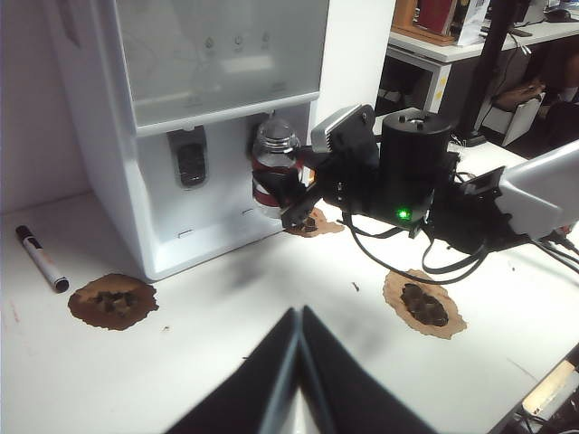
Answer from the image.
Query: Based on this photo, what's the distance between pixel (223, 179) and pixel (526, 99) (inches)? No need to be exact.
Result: About 91 in apart.
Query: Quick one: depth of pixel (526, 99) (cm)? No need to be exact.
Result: Roughly 231 cm.
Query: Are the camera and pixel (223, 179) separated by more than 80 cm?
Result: no
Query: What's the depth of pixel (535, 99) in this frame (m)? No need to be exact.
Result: It's 2.34 m away.
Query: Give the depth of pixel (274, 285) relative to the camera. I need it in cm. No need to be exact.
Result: I'd estimate 55 cm.
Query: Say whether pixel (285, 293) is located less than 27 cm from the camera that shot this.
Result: no
